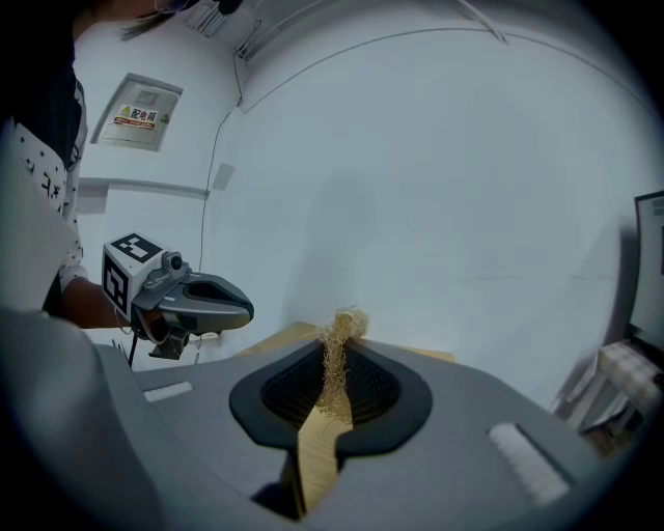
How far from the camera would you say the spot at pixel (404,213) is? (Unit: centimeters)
43.8 cm.
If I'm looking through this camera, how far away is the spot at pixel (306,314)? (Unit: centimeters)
63.8 cm.
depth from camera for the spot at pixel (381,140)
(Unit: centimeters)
43.9 cm.
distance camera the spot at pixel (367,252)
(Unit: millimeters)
503 mm.
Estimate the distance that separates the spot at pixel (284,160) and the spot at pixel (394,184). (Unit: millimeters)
513 mm.
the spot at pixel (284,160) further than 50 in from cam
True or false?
False.
